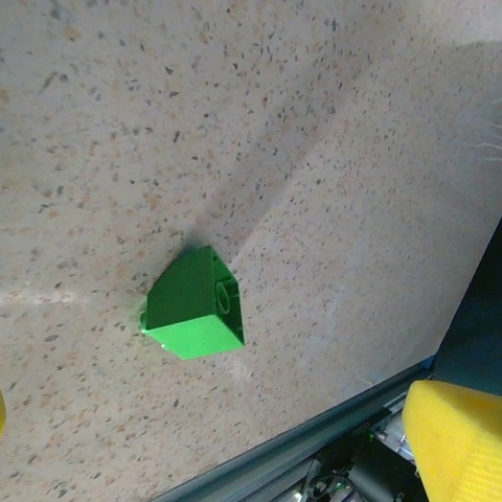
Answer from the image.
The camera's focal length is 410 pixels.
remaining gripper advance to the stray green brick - 5.5 cm
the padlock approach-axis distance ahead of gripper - padlock not visible
